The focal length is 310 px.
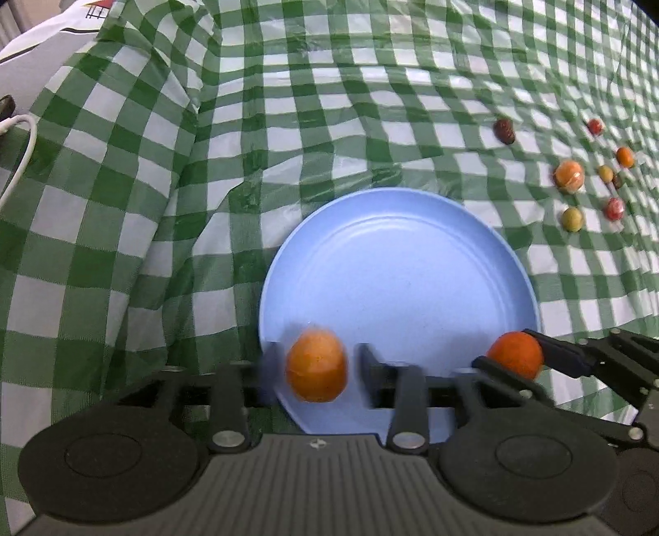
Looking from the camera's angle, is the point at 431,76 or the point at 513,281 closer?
the point at 513,281

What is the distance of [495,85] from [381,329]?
0.41 m

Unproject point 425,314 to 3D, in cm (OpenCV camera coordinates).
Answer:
(7.4, 2.8, 20.7)

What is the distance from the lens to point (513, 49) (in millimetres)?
329

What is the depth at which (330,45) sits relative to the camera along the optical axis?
345 millimetres

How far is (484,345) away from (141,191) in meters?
0.27

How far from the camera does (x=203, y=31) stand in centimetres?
29.0

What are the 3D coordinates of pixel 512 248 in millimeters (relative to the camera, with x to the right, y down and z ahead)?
(173, -24, 236)

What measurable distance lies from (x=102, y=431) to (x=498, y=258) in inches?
10.06

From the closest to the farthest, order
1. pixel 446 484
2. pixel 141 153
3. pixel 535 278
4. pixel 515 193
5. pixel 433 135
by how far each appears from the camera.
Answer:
pixel 446 484
pixel 141 153
pixel 535 278
pixel 515 193
pixel 433 135

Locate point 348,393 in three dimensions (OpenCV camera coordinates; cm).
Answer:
(1.8, 7.5, 18.3)

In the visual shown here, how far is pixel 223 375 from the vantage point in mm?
89

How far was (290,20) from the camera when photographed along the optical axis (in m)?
0.32

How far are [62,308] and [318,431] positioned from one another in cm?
15.8

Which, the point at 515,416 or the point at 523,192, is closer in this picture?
the point at 515,416

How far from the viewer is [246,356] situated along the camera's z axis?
191 mm

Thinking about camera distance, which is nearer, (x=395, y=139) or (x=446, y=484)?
(x=446, y=484)

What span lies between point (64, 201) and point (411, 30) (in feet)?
1.55

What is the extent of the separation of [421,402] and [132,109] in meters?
0.28

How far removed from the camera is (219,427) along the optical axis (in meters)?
0.06

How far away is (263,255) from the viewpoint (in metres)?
0.23

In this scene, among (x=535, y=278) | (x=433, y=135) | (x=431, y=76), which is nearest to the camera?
(x=535, y=278)

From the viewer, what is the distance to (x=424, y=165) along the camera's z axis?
0.26m
